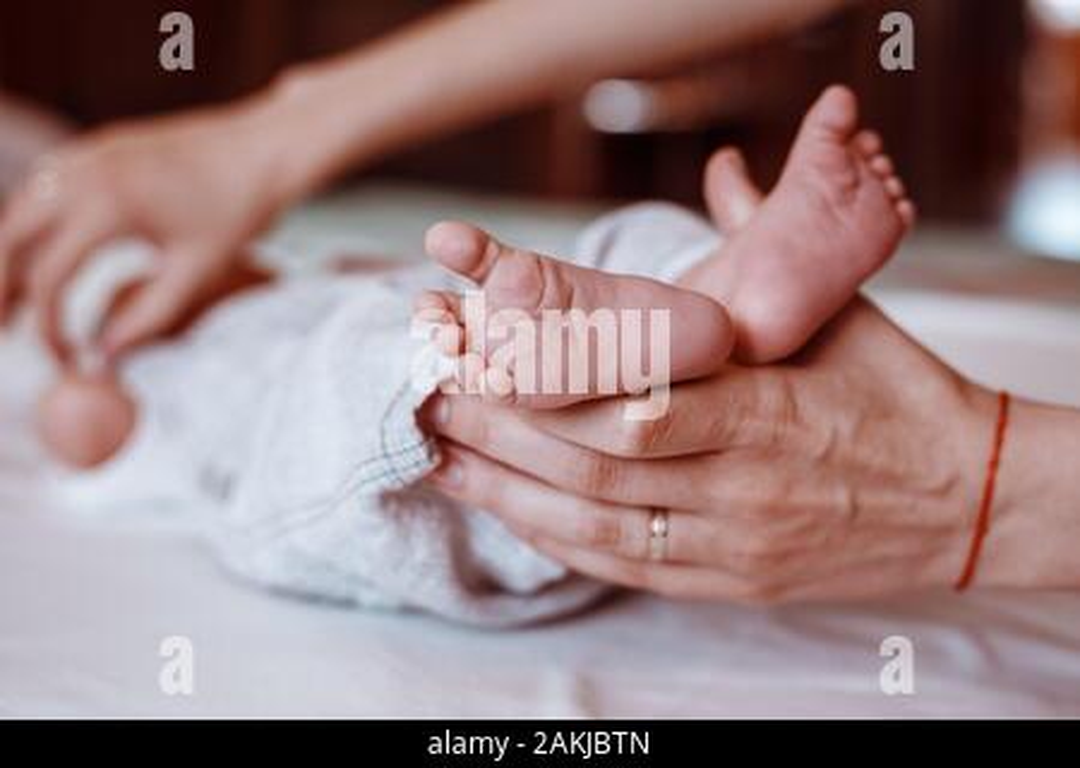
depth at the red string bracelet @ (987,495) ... 0.520m
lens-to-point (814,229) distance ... 0.524m
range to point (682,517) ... 0.517m
